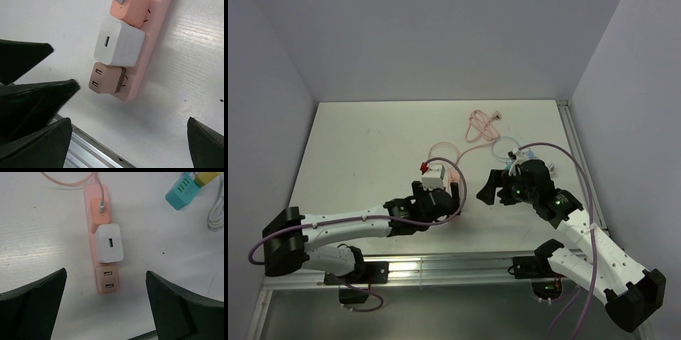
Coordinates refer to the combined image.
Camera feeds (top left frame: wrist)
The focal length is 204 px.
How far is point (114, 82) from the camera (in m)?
0.284
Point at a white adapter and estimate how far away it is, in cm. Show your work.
Position in the image: (118, 42)
Endpoints: (111, 65), (125, 23)
Span in the image = √((125 - 111)² + (65 - 23)²) = 44 px
Actual span ≈ 5.2 cm
Distance = focal length × actual span / span in the image = 204 × 5.2 / 44 = 24.1 cm
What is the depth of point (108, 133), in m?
0.366
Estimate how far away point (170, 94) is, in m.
0.296
